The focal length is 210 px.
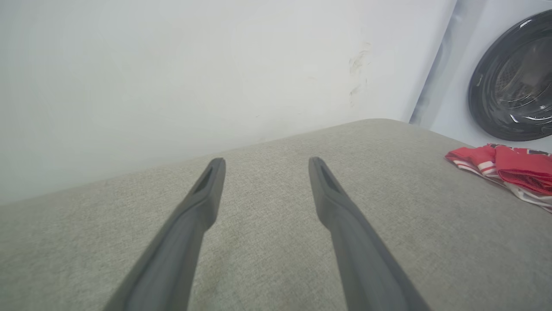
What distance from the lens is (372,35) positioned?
62.9 centimetres

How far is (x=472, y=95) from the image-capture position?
0.817 m

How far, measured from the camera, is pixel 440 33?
0.812 m

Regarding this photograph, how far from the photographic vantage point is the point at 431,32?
2.542 ft

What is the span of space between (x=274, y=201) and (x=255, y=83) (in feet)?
1.128

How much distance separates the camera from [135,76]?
0.361m

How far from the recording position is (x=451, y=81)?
83.6 centimetres

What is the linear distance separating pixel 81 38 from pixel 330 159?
0.412 m

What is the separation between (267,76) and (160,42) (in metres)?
0.231

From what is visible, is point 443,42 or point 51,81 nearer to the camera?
point 51,81

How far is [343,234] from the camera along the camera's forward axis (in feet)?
0.218

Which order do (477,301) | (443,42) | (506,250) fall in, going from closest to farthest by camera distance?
(477,301) → (506,250) → (443,42)

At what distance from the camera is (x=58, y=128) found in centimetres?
33.2

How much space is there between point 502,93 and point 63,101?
52.40 inches

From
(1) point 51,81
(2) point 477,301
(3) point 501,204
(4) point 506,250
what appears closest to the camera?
(2) point 477,301

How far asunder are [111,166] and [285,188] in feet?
1.191

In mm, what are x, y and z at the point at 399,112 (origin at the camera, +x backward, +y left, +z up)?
(-910, -545, 154)

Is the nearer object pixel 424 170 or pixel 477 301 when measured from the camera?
pixel 477 301

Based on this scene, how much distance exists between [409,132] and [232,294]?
46.0 centimetres

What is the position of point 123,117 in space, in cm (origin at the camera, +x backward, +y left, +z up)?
(-37.8, 27.3, 5.5)

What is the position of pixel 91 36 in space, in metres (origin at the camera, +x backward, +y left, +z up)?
(-0.307, 0.276, 0.168)

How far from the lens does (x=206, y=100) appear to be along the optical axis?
1.469 feet

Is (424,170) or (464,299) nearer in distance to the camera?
(464,299)
